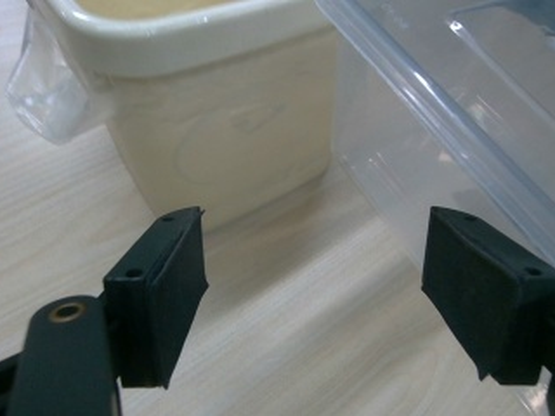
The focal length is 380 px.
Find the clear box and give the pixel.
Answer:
[509,111]

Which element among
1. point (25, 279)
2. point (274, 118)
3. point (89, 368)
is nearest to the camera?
point (89, 368)

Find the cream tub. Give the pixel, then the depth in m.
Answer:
[215,130], 0.181 m

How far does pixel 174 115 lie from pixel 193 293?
9.2 centimetres

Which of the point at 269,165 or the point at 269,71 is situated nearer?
the point at 269,71

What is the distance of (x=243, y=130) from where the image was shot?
19.2 cm

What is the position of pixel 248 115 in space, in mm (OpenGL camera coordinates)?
(-14, 45, -185)

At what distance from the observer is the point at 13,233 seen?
248mm

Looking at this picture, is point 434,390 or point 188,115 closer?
point 188,115

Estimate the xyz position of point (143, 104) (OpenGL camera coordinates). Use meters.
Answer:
(-0.053, 0.040, -0.149)

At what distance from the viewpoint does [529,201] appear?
4.73 inches

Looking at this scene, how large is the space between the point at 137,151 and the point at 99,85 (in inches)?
1.64

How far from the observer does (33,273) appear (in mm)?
235

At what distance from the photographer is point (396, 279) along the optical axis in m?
0.247

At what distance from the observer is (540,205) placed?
118 millimetres

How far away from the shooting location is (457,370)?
0.715 ft

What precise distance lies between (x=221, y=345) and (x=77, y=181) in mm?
159

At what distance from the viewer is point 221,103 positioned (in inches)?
6.60

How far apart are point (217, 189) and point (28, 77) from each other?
11.6cm
